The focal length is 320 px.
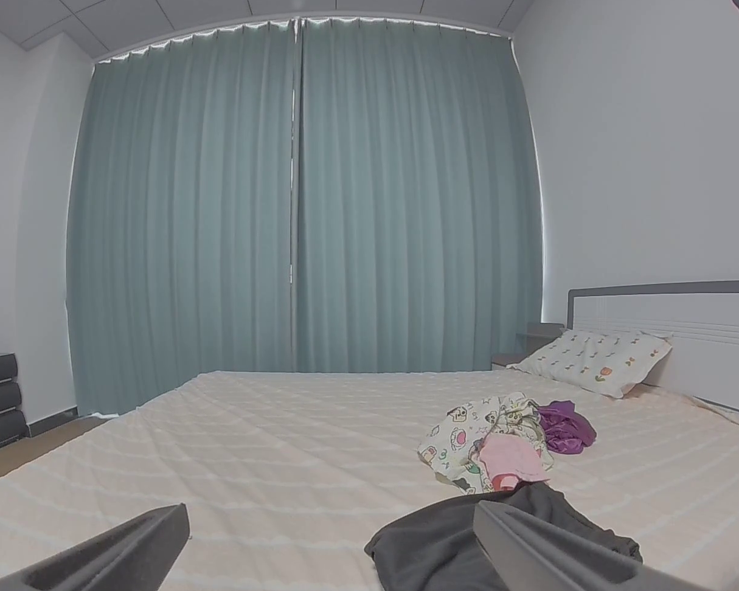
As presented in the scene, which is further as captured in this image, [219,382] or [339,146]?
[339,146]

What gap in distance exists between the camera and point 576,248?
1.72 m

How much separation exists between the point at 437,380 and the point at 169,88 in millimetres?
2581

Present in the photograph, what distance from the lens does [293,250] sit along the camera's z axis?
1.85 meters

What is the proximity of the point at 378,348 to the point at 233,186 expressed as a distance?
133.2cm

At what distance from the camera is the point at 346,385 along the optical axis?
4.037 ft

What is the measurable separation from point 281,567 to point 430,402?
2.646ft

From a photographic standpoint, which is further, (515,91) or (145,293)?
(515,91)

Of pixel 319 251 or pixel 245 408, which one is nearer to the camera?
pixel 245 408

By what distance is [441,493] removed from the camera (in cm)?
45.2

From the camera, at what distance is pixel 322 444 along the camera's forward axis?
0.63m

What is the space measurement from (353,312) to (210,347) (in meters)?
0.89

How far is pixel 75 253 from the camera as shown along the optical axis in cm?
166.7

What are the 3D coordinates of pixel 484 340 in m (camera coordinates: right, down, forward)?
(0.743, 0.273, 1.984)

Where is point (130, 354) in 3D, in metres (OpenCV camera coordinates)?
(-1.544, 0.328, 1.673)

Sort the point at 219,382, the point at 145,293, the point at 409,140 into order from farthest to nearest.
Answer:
1. the point at 409,140
2. the point at 145,293
3. the point at 219,382

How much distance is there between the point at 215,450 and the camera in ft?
1.82

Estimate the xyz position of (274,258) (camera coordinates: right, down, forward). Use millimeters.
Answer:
(-553, -231, 1826)

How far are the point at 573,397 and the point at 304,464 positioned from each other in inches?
39.71

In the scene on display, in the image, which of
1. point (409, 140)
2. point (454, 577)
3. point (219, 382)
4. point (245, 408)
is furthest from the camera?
point (409, 140)

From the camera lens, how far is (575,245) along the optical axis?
5.639 ft

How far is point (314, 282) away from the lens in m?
1.85

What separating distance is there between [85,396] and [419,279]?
7.938ft
